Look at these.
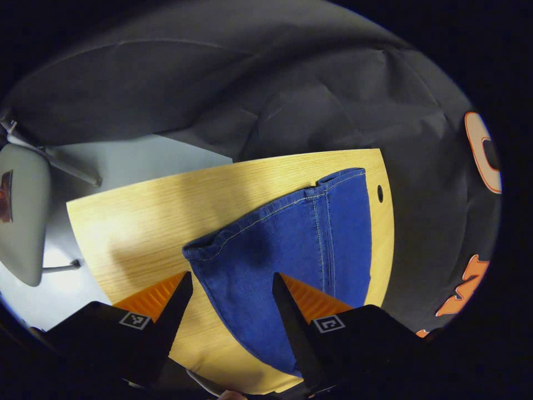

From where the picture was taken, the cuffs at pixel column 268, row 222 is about 21.6 cm away.
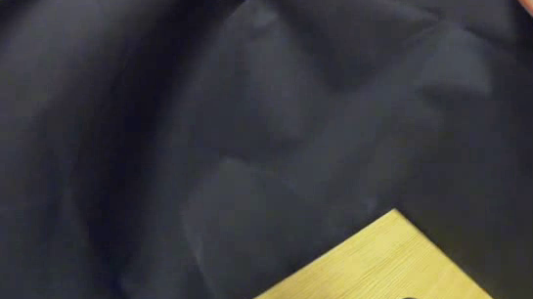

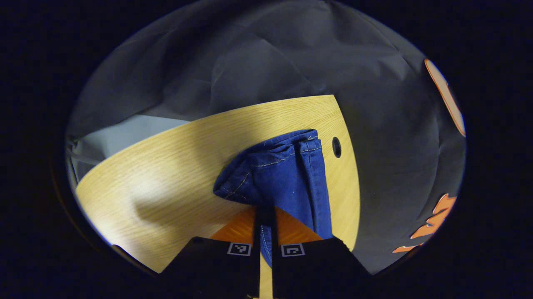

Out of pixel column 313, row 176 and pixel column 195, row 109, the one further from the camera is pixel column 195, row 109.
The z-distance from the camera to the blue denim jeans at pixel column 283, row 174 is 15.3 cm.
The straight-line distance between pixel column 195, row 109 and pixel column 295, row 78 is 44.2 cm.
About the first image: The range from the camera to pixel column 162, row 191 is 14.6 cm.
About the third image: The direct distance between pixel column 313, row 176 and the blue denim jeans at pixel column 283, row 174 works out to 5.8 cm.
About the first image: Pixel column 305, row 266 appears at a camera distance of 25.7 cm.
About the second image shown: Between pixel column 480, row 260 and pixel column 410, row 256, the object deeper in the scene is pixel column 410, row 256.
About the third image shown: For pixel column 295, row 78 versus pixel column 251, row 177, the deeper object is pixel column 295, row 78.
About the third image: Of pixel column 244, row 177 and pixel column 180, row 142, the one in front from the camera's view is pixel column 180, row 142.
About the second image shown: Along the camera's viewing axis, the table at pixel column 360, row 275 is 37.6 cm out.
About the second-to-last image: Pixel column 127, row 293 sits 72.2 cm from the camera.
